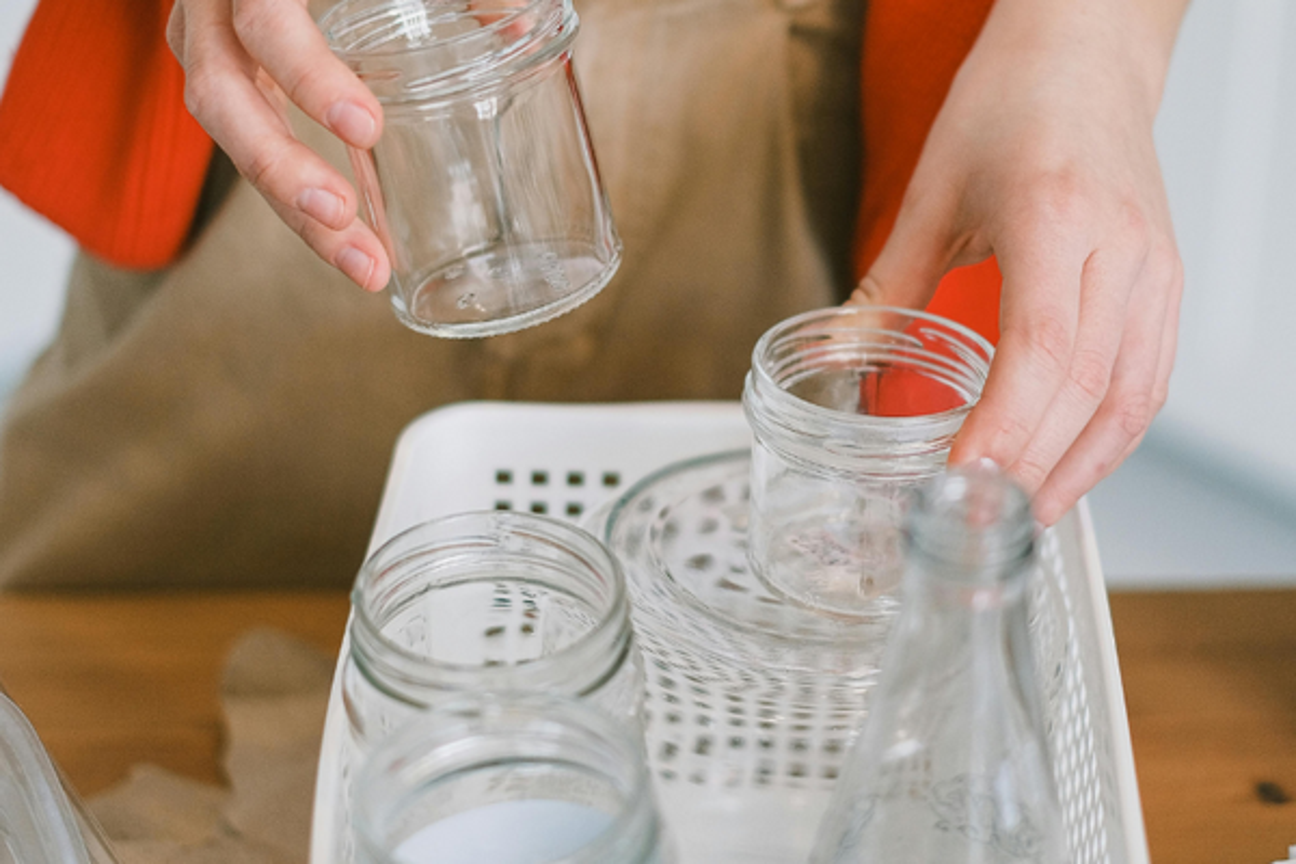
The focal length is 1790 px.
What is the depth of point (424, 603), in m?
0.438
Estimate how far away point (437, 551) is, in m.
0.434
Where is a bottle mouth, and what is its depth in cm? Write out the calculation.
Position in the image: (491, 608)
Edge pixels: (355, 612), (627, 603)
Span in the image = √((627 − 355)² + (612 − 603)²) = 272 px
Physical span ≈ 6.6 cm
Depth = focal length × physical span ÷ span in the image = 1790 × 6.6 ÷ 272 = 43.4 cm
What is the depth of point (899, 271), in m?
0.538
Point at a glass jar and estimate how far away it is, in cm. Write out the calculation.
Position in the image: (849, 446)
Edge pixels: (798, 603), (895, 309)
Span in the image = √((895 − 798)² + (603 − 309)²) = 310 px
Physical span ≈ 8.8 cm
Depth = focal length × physical span ÷ span in the image = 1790 × 8.8 ÷ 310 = 50.8 cm
